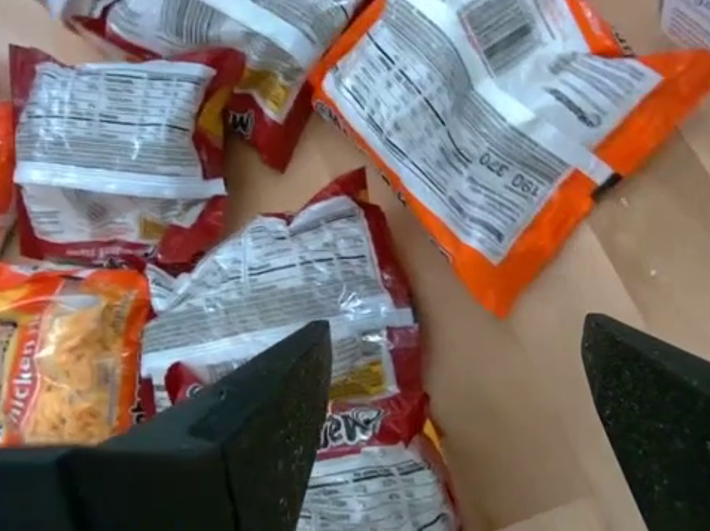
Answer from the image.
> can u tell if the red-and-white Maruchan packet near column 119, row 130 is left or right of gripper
Left
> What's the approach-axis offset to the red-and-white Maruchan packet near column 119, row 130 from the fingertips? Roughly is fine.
0.14m
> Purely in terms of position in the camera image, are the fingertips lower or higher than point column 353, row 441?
Higher
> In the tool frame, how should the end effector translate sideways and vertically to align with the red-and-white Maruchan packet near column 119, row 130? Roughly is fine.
0.15m to the left, 0.04m up
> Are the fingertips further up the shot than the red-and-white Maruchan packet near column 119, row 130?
No
